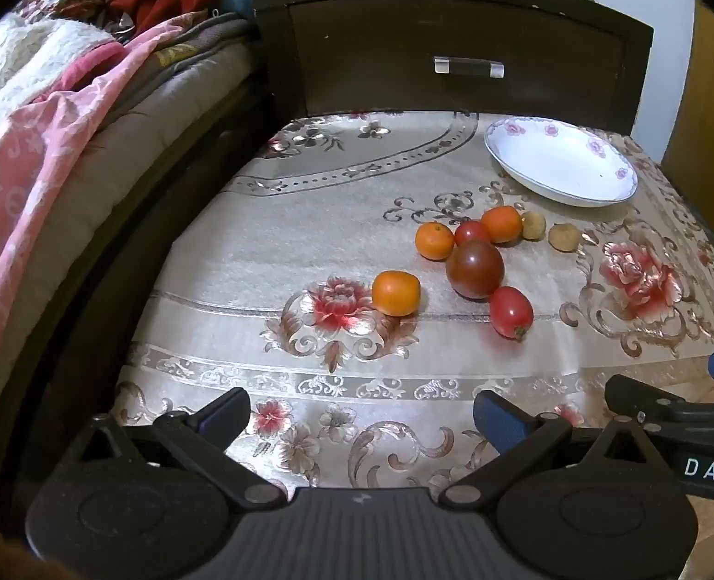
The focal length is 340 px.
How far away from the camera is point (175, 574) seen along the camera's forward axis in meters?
0.031

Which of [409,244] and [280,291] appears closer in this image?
[280,291]

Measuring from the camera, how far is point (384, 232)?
28.2 centimetres

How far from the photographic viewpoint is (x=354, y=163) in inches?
14.09

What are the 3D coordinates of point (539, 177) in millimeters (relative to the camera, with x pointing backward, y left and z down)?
(-307, -189, -120)

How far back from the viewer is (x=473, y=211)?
292 mm

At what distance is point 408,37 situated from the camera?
1.096 feet

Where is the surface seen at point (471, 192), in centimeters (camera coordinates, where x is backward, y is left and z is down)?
(-31.0, -11.0, -9.6)

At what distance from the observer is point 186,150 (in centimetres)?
29.2

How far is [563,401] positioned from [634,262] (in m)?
0.166

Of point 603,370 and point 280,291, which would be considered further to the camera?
point 280,291

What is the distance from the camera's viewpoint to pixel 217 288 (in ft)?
0.823

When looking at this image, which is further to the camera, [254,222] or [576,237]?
[254,222]

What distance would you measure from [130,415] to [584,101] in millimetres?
598

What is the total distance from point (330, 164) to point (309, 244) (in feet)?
0.428

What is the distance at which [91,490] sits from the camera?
0.140 feet

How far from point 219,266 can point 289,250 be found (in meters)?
0.060

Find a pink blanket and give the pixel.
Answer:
(46, 145)
